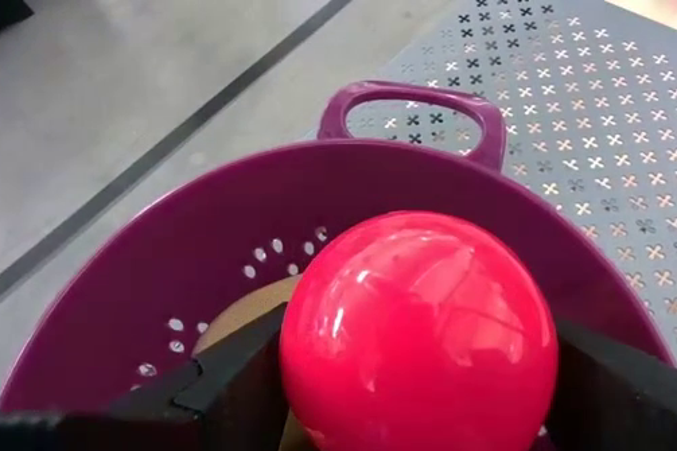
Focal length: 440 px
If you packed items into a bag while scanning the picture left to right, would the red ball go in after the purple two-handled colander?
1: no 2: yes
2
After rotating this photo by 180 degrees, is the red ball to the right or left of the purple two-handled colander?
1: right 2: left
2
